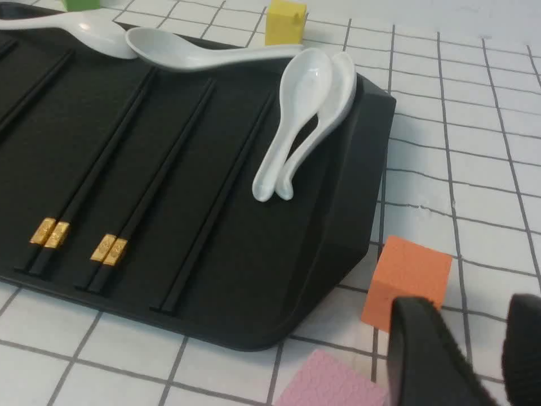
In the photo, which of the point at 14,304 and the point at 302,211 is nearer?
the point at 14,304

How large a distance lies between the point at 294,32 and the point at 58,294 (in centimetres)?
35.2

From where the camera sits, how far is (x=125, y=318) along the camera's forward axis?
10.65 inches

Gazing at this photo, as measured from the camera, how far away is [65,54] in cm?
48.8

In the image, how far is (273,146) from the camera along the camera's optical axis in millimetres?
371

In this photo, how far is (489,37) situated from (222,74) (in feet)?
1.032

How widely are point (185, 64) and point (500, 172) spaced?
286mm

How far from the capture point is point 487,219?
36.1 cm

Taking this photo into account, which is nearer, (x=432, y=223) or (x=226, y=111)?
(x=432, y=223)

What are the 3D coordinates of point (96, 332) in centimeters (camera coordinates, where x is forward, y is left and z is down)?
(27.0, 9.2, 6.9)

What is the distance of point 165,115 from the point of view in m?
0.425

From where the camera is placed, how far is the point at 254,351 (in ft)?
0.843

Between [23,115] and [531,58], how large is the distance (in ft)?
1.648

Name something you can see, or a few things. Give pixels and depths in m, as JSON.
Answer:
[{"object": "orange cube", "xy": [402, 282], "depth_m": 0.265}]

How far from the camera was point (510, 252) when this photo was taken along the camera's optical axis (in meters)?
0.339

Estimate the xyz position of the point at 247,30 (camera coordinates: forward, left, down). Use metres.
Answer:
(0.567, 0.026, -0.190)

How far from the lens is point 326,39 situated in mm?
560

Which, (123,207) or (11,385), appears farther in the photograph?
(123,207)
